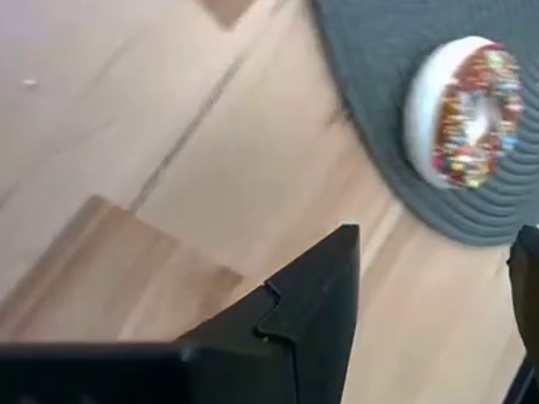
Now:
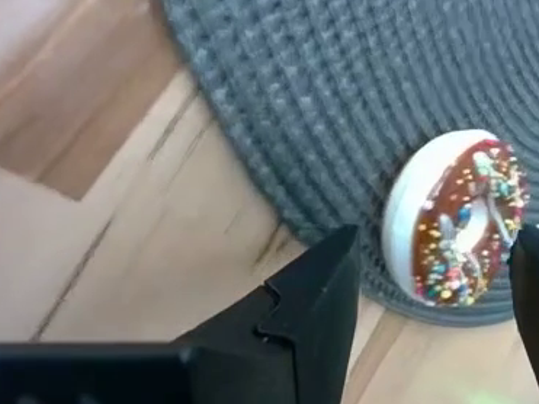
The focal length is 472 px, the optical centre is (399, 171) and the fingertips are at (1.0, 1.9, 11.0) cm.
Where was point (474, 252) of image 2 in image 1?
[478, 142]
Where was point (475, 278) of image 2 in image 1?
[479, 163]
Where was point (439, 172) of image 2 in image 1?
[459, 58]
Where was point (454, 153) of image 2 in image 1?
[470, 48]
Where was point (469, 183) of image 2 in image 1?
[483, 72]
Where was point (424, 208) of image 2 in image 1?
[448, 84]
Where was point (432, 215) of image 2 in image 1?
[453, 91]
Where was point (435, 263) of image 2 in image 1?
[452, 133]
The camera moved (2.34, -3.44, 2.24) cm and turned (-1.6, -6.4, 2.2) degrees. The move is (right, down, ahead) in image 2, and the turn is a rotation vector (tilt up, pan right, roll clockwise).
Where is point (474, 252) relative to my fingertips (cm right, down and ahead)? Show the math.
Match in image 1: (478, 142)
Lens distortion: small
Corrected for the turn = (478, 142) rotated by (1.6, 6.4, -2.2) degrees = (532, 124)
Shift in y = 124 - 252 = -128 px
Pixels from centre = 124 - 171 = -47 px
Depth = (focal length * move down - pixels from centre * move ahead) / shift = (472 * (-3.44) - (-47) * 2.24) / (-128) = (-1623.68 - (-105.28)) / (-128) = -1518.4 / (-128) = 11.9 cm
Right of the camera = (x - centre x) * depth / focal length = (474 - 399) * 11.9 / 472 = 1.9 cm
Down from the camera = (y - centre y) * depth / focal length = (252 - 171) * 11.9 / 472 = 2.0 cm
From the fingertips = (right, down, depth) - fingertips = (1.9, 2.0, 11.9) - (1.0, 1.9, 11.0) = (0.9, 0.1, 0.9) cm
If I closed now, would that point be between the fingertips? maybe
